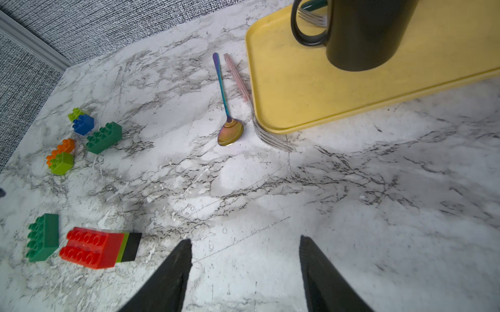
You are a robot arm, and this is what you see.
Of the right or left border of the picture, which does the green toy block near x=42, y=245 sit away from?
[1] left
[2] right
2
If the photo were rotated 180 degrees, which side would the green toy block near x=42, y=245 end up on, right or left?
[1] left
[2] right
2
